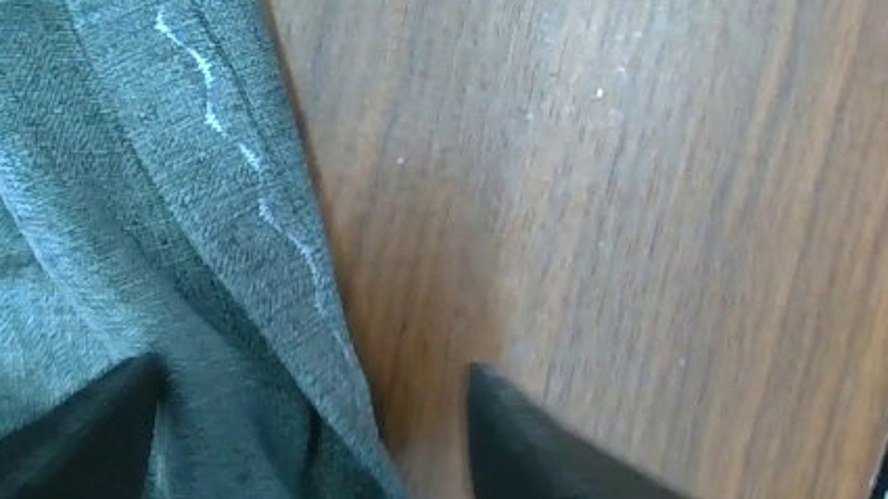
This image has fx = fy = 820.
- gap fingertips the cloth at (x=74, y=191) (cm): 6.8
